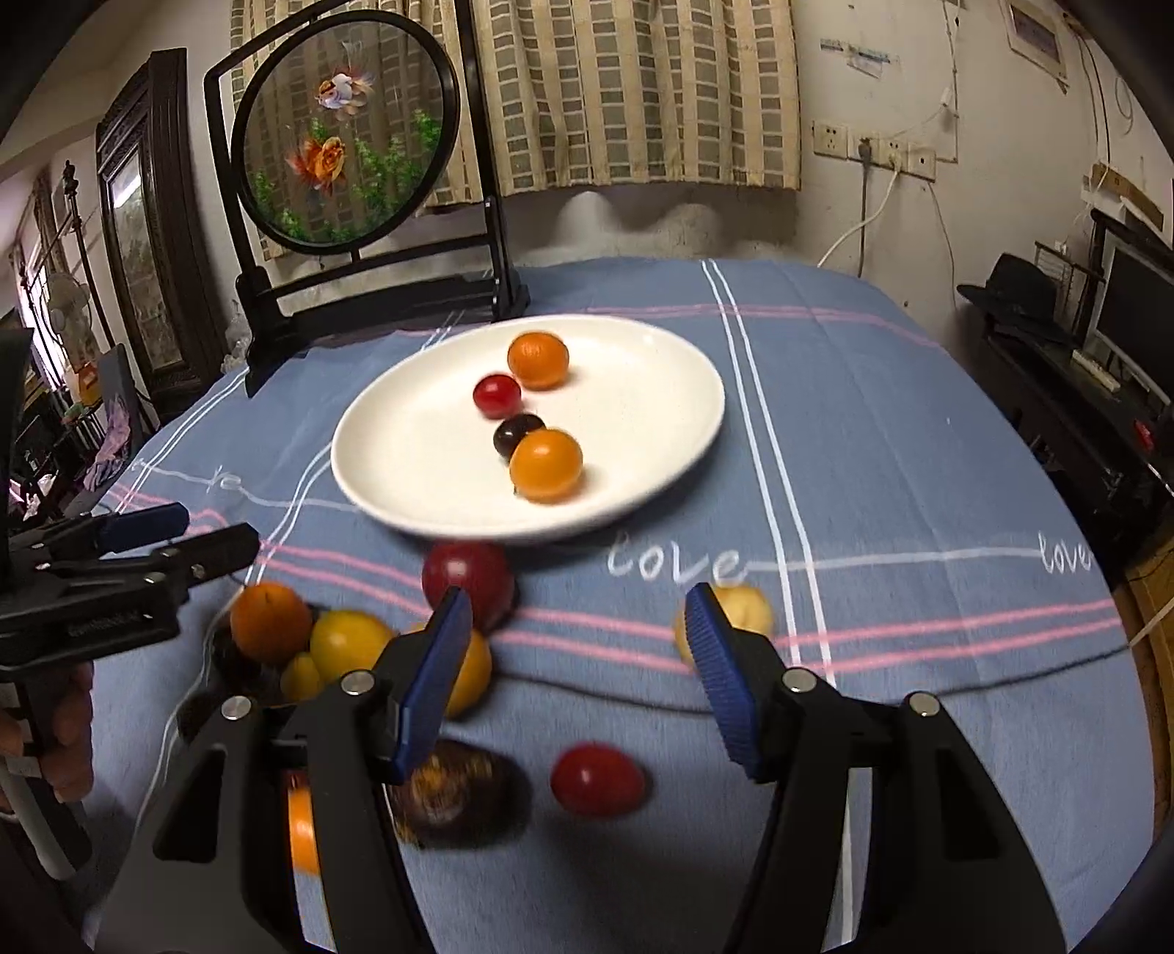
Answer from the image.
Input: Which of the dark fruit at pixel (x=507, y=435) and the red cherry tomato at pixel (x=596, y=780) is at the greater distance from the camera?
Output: The dark fruit is deeper.
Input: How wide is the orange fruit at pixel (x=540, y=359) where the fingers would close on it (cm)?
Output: Looks like 4.5 cm.
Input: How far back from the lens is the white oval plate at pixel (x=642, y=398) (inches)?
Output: I'd estimate 11.9 in.
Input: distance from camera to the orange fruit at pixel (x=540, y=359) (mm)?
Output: Maybe 314 mm.
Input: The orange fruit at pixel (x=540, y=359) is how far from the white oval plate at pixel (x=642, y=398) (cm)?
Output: Close to 7.8 cm.
